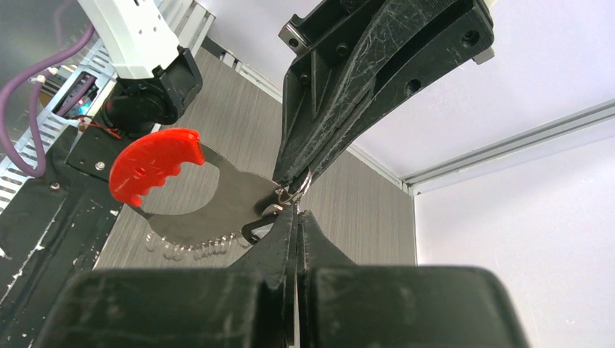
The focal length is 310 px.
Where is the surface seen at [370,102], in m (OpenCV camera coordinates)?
(0.034, -0.038, 0.158)

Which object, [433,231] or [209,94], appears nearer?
[209,94]

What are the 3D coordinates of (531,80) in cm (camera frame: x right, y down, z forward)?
(47.8, -20.5, 65.1)

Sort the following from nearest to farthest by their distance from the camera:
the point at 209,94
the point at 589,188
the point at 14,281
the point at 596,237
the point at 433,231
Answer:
the point at 14,281 < the point at 209,94 < the point at 596,237 < the point at 589,188 < the point at 433,231

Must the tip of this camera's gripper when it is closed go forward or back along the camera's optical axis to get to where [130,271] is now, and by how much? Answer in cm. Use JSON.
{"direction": "back", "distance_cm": 11.5}

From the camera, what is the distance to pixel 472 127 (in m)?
0.792

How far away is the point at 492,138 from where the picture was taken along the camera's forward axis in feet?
2.663

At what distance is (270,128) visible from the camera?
643 mm

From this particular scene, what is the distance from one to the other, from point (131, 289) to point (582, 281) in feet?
2.664

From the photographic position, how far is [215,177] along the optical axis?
0.515 m

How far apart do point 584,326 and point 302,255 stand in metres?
0.745

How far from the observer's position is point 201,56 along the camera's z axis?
23.09 inches

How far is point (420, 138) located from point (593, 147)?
0.364 m

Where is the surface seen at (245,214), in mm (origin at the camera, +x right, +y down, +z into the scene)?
(-32, 20, 172)

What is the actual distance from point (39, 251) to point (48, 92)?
0.663 ft

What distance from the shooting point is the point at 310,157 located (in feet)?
0.511

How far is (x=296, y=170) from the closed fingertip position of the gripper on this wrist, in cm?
2.3

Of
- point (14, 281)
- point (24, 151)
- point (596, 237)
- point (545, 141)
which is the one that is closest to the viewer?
point (14, 281)

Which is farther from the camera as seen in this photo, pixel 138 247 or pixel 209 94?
pixel 209 94

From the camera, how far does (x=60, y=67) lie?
41.4cm

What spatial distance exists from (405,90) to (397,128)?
27.77 inches

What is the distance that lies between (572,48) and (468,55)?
634 mm

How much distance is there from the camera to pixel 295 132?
173 millimetres

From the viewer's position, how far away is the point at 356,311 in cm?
3.2

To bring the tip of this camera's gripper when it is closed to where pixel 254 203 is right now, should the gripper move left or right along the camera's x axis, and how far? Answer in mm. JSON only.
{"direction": "left", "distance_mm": 23}

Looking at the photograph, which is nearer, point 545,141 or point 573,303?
point 573,303

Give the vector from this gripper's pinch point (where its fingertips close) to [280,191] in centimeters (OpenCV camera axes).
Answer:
(-0.9, -1.1, 1.3)
